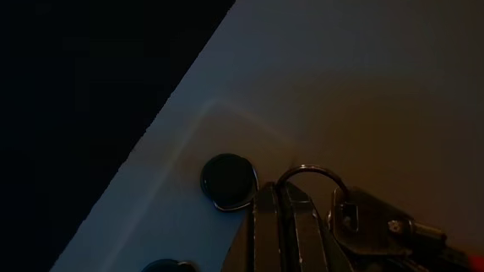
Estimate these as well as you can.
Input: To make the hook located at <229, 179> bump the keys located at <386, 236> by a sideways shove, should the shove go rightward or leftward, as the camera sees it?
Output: rightward
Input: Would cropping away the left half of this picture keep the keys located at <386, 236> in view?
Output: yes
